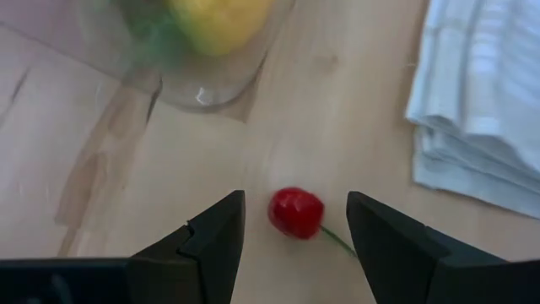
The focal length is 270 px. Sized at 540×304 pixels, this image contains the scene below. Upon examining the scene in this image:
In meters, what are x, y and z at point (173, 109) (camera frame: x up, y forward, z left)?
(0.021, 0.127, 0.046)

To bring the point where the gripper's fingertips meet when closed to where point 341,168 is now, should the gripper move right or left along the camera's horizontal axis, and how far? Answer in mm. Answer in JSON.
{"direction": "right", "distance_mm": 24}

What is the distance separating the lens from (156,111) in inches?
4.94

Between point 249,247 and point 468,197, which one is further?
point 468,197

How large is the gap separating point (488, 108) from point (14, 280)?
0.157 m

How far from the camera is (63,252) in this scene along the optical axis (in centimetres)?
11.1

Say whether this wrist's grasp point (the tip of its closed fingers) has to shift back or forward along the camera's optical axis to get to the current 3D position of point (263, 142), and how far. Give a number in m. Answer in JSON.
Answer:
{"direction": "forward", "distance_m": 0.022}

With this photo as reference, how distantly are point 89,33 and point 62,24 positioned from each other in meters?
0.012

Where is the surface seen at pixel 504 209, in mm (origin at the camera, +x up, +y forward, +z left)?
(-30, 146, -126)

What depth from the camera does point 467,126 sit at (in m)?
0.118

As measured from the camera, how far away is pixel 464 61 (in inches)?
5.11

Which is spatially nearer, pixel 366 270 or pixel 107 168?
pixel 366 270

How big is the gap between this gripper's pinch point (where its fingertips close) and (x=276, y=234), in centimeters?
2.5

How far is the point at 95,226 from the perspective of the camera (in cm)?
11.4

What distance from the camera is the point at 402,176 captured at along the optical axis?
0.458 feet

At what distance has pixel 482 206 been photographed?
14.4 centimetres

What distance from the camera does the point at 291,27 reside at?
0.143 m

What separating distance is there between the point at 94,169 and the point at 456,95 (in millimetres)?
166

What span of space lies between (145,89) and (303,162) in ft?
0.267

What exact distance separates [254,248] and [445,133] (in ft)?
0.347

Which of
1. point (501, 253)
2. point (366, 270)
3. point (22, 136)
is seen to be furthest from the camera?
point (501, 253)

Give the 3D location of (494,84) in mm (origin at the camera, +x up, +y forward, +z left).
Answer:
(32, 123, -101)

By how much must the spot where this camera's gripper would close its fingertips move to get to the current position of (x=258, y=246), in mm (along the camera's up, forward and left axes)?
(-22, 14, 16)

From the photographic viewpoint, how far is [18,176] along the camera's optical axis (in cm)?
11.3

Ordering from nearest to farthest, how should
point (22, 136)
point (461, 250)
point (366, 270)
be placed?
1. point (461, 250)
2. point (366, 270)
3. point (22, 136)

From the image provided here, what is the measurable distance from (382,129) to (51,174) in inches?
6.10
